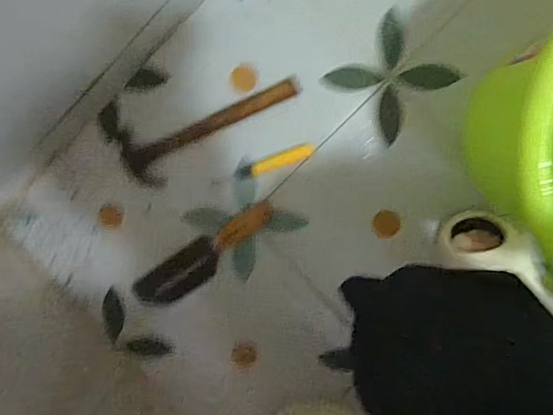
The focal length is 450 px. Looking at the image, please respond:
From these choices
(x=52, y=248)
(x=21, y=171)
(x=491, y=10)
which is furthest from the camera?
(x=52, y=248)

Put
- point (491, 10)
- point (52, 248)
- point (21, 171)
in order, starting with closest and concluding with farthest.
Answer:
point (491, 10), point (21, 171), point (52, 248)

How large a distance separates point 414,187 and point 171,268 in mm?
392

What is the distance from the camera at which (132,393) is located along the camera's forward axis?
0.700 meters

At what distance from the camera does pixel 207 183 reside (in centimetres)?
68.1

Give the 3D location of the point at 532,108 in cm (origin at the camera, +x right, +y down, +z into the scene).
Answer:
(19.8, -7.7, 34.0)

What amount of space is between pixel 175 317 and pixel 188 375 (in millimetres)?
86

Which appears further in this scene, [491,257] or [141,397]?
[141,397]

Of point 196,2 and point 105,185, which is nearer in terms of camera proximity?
point 196,2

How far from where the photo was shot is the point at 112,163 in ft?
2.306

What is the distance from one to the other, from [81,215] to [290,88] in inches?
15.53

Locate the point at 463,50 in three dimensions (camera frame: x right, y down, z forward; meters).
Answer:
(0.258, -0.218, 0.599)

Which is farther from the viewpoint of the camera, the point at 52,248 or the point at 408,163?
the point at 52,248

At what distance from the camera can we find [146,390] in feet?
2.305

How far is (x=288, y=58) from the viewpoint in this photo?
64.0 centimetres

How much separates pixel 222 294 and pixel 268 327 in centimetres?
8.7

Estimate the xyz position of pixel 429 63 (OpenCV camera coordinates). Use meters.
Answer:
(0.217, -0.204, 0.615)

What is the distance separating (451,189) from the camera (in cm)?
63.8

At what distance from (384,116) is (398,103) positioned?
27mm

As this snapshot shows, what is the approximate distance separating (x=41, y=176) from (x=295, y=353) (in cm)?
47.8

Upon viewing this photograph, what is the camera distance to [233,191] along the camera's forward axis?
68.1cm

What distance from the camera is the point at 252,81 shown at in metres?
0.650

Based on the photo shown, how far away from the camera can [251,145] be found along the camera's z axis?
0.664 meters
